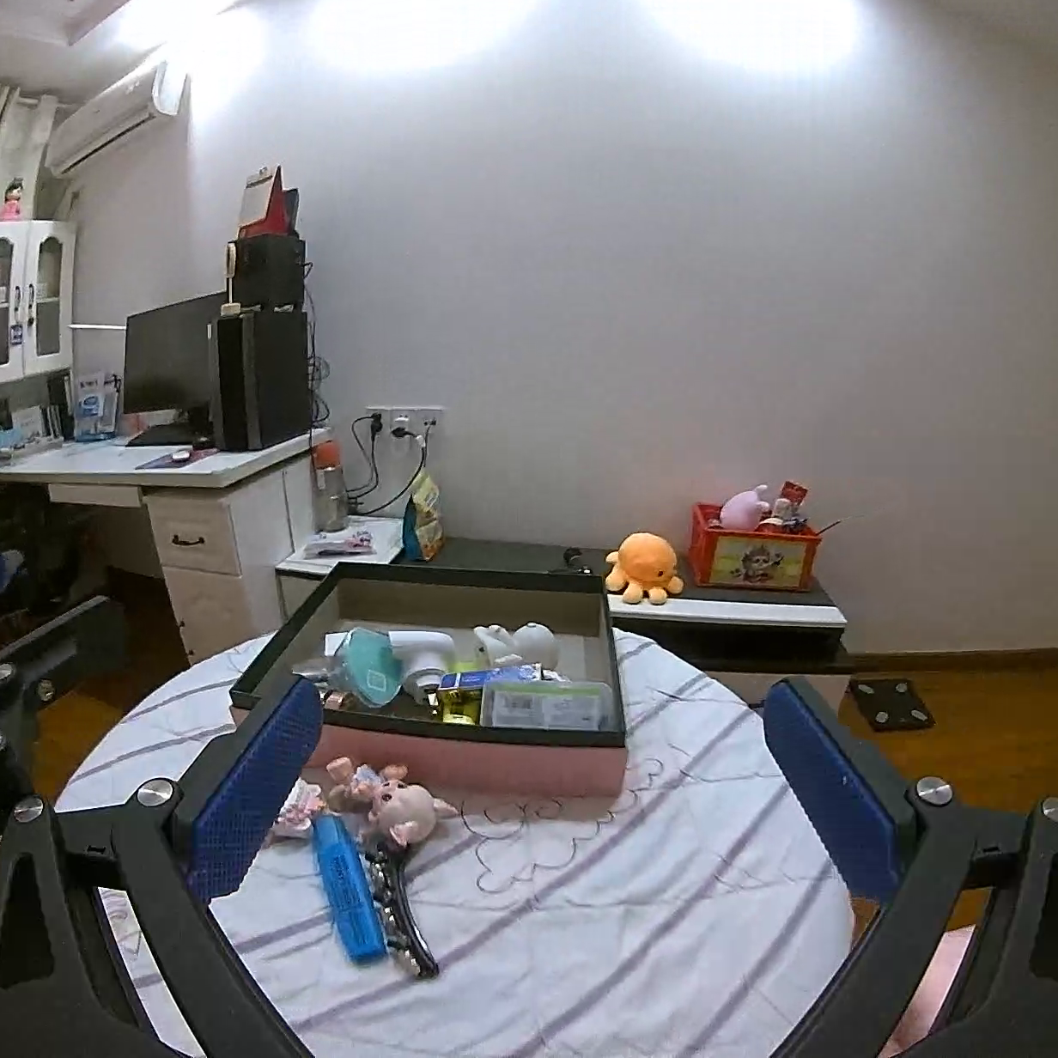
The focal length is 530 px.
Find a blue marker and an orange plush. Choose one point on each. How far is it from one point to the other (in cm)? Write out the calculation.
Blue marker: at (349, 887), depth ≈ 23.2 cm
Orange plush: at (641, 569), depth ≈ 125.0 cm
Difference across the image ≈ 36.5 cm
Depth difference = 125.0 - 23.2 = 101.8 cm
Straight-line distance = √(difference across the image² + depth difference²) = √(36.5² + 101.8²) = 108.1 cm
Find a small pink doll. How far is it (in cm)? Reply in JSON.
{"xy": [392, 801], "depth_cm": 27.8}
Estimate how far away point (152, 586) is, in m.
1.915
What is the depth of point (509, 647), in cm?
41.8
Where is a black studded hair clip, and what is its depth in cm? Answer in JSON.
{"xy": [400, 913], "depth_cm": 22.4}
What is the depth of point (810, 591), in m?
1.292
